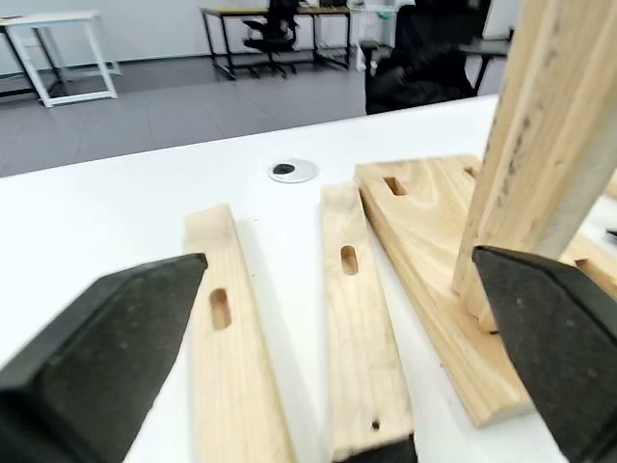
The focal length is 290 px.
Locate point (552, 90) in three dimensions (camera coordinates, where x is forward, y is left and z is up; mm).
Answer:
(106, -85, 57)

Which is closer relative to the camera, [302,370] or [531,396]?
[531,396]

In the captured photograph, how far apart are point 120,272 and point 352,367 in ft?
0.412

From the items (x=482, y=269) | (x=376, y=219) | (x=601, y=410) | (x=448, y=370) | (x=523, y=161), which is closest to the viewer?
(x=601, y=410)

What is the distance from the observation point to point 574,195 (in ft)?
0.380

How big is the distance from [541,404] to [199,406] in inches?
5.86

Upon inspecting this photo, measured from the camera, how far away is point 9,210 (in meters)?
0.306

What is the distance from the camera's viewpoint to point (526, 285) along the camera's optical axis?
0.236 feet

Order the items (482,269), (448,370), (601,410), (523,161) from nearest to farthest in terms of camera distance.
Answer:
(601,410) → (482,269) → (523,161) → (448,370)

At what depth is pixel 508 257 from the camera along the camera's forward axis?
8.0cm

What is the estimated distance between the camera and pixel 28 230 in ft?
0.930

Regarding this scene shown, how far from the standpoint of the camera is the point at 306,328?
204 millimetres

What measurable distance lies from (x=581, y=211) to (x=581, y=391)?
9.8cm

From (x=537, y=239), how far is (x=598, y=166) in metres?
0.035

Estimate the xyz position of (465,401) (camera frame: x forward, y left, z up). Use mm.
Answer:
(163, -81, -86)

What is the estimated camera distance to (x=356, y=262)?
9.00 inches

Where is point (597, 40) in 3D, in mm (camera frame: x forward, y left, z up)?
(89, -87, 66)

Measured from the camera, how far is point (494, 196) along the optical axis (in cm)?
14.5

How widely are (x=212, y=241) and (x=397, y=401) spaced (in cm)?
18.4

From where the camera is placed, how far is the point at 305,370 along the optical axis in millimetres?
180

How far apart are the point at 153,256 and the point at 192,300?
20.4 cm

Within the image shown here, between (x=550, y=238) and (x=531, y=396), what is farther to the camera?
(x=550, y=238)

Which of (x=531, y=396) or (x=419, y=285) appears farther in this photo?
(x=419, y=285)
